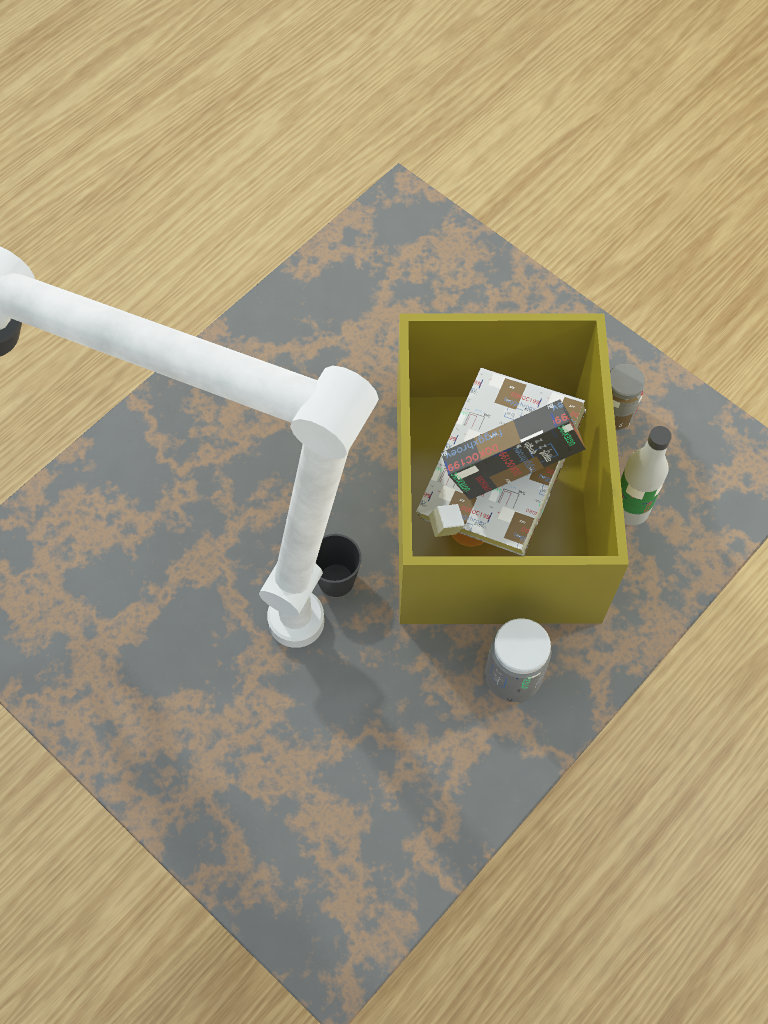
From the viewpoint of this photo, the box located at <513, 450> is 1.74 meters away.
The direct distance between the jar located at <626, 393> and the block located at <446, 520> works out to 0.38 meters.
The distance from the camera to the cup located at <338, 564> is 1.94 meters.
The camera depth at the block located at <446, 520> is 1.78 meters.
The distance separating the point at <506, 667> and the box located at <513, 450> is roughly 0.29 meters.
Out of the point at <310, 432> and the point at <509, 372>, the one further from the camera is the point at <509, 372>.
